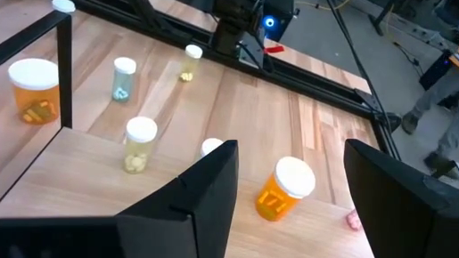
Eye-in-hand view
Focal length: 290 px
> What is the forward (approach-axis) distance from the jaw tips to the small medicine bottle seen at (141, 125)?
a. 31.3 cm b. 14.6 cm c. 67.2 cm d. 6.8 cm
b
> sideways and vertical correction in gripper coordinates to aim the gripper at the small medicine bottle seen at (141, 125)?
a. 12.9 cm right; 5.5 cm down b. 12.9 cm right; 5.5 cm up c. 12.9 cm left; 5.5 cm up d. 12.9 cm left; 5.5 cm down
d
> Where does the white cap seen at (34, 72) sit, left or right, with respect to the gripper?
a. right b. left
b
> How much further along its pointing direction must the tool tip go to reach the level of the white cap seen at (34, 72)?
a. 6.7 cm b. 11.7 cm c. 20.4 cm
c
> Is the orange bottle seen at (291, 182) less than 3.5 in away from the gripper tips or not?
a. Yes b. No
b
